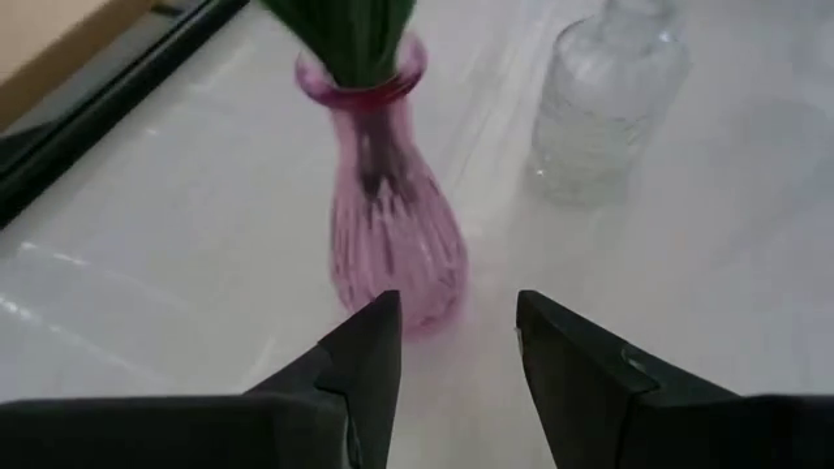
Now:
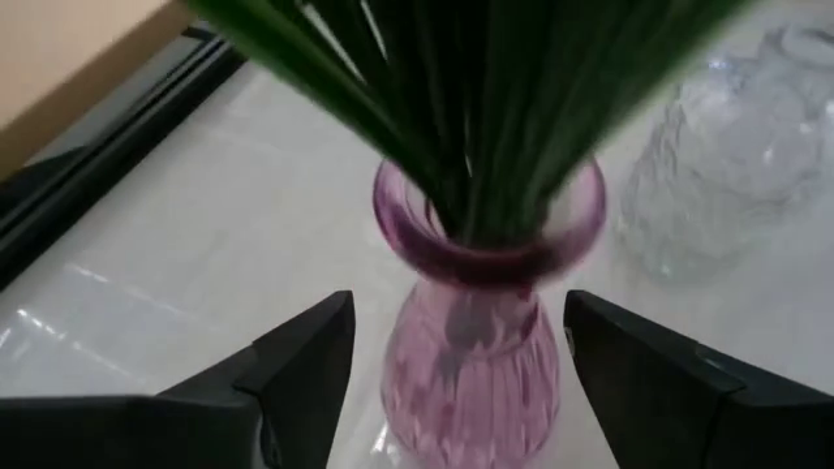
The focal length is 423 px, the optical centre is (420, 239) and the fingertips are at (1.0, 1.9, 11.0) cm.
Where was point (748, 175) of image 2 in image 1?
[607, 103]
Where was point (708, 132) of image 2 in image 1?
[578, 71]
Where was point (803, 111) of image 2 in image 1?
[639, 52]
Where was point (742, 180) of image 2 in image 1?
[603, 107]
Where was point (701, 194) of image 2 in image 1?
[578, 120]
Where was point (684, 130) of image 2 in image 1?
[562, 71]
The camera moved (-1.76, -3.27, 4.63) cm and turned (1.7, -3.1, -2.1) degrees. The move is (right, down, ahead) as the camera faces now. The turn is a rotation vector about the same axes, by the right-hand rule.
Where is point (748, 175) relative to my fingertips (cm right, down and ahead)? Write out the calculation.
Same point in image 1: (607, 103)
Lens distortion: small
With the camera's turn undone = (607, 103) rotated by (-1.7, 3.1, 2.1) degrees = (638, 121)
Disparity in x = 638 - 748 = -110 px
Pixels from centre = 638 - 420 = 218 px
Depth = (focal length * move right - pixels from centre * move ahead) / disparity = (423 * (-1.76) - 218 * 4.63) / (-110) = (-744.48 - 1009.34) / (-110) = -1753.82 / (-110) = 15.9 cm
Right of the camera: about 12.5 cm
Down from the camera: about -2.4 cm
Offset = (right, down, depth) - fingertips = (12.5, -2.4, 15.9) - (1.0, 1.9, 11.0) = (11.5, -4.3, 4.9) cm
Between the fingers? no
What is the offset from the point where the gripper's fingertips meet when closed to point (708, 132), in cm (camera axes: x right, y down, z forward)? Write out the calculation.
Same point in image 1: (578, 71)
Lens distortion: small
With the camera's turn undone = (578, 71) rotated by (-1.7, 3.1, 2.1) degrees = (609, 88)
Disparity in x = 609 - 708 = -99 px
Pixels from centre = 609 - 420 = 189 px
Depth = (focal length * move right - pixels from centre * move ahead) / disparity = (423 * (-1.76) - 189 * 4.63) / (-99) = (-744.48 - 875.07) / (-99) = -1619.55 / (-99) = 16.4 cm
Right of the camera = (x - centre x) * depth / focal length = (708 - 420) * 16.4 / 423 = 11.2 cm
Down from the camera = (y - centre y) * depth / focal length = (132 - 239) * 16.4 / 423 = -4.1 cm
Offset = (right, down, depth) - fingertips = (11.2, -4.1, 16.4) - (1.0, 1.9, 11.0) = (10.2, -6.0, 5.4) cm
Between the fingers? no
